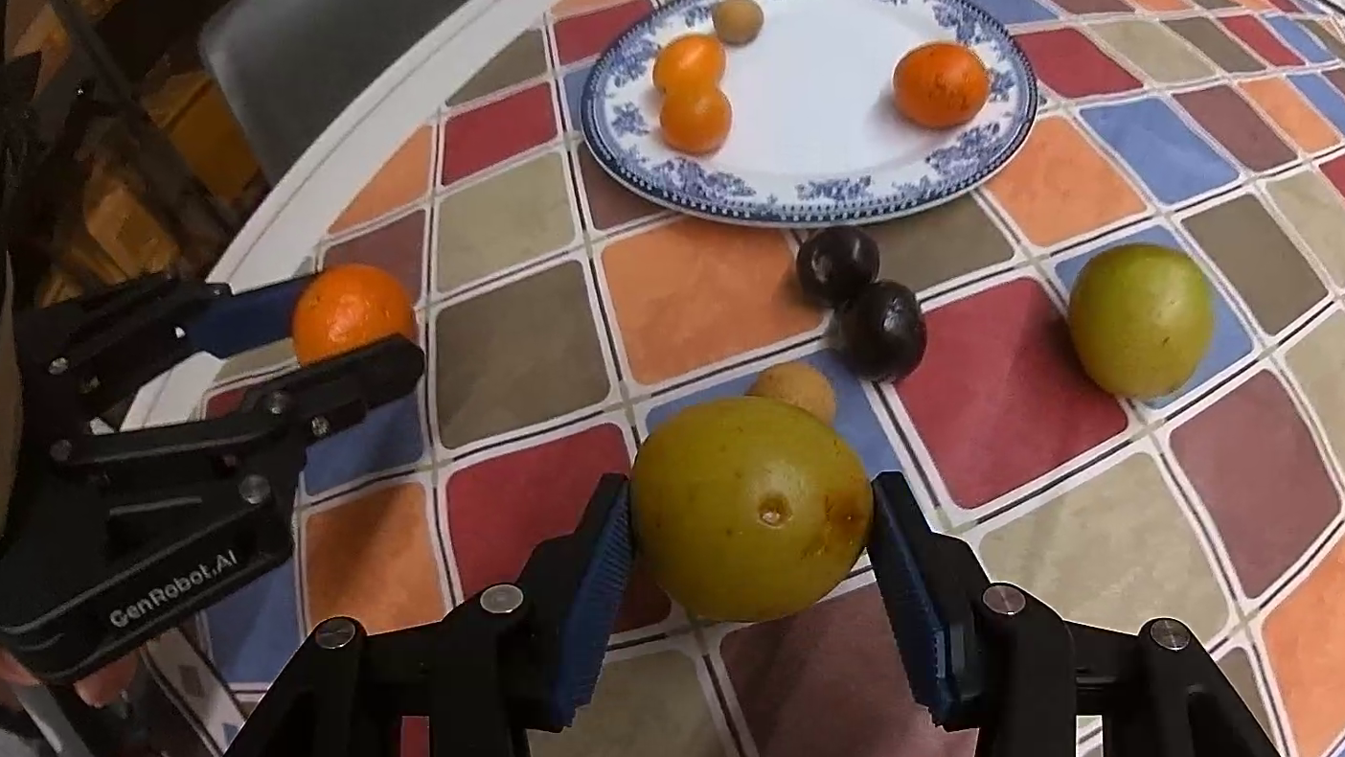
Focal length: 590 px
If objects were handed over in order from the top of the image to the bottom, which of the larger orange at pixel (351, 306) or the yellow-green fruit at pixel (750, 505) would be handed over last?
Answer:
The yellow-green fruit
From the camera's view, is it untrue that the yellow-green fruit at pixel (750, 505) is not to the left of the larger orange at pixel (351, 306)?
Answer:
No
If this photo were mirrored horizontally, would the larger orange at pixel (351, 306) appear to the right or left of the yellow-green fruit at pixel (750, 505)?
Answer:
Right
